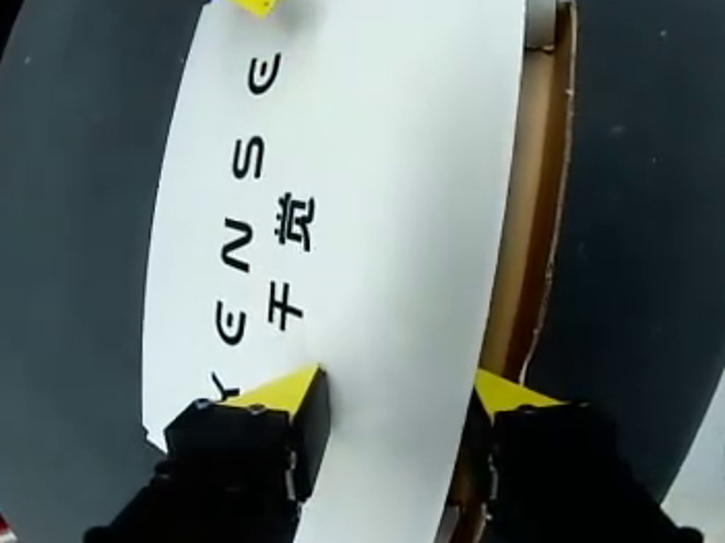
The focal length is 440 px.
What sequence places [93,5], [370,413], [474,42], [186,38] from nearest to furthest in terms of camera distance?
[474,42] < [370,413] < [186,38] < [93,5]

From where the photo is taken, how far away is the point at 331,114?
4.27 inches

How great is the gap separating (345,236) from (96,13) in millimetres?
316

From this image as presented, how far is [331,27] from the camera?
10.8cm

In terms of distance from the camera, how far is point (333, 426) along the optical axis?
0.114 m

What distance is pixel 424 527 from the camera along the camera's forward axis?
0.332 ft

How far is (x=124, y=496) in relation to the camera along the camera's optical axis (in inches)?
9.88

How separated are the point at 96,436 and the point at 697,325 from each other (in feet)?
1.164

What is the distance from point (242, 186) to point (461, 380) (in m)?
0.085

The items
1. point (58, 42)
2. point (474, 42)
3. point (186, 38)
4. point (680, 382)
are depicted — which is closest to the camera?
point (474, 42)

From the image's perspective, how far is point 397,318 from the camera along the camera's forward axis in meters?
0.101

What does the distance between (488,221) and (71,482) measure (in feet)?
1.315

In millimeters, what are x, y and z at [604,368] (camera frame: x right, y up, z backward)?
(86, -38, -139)

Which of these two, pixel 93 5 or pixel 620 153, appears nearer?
pixel 620 153

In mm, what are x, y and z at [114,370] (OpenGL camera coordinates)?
(-156, -67, -239)

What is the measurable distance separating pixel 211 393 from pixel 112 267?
0.464 ft

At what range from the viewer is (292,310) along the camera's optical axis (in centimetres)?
11.9

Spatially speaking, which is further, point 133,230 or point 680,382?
point 133,230

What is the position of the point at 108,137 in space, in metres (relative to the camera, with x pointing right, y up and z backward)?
(-0.164, 0.079, -0.236)

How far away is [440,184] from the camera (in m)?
0.092

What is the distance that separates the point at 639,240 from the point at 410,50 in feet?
0.342

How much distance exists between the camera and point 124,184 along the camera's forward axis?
228 millimetres

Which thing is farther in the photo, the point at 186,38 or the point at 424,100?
the point at 186,38
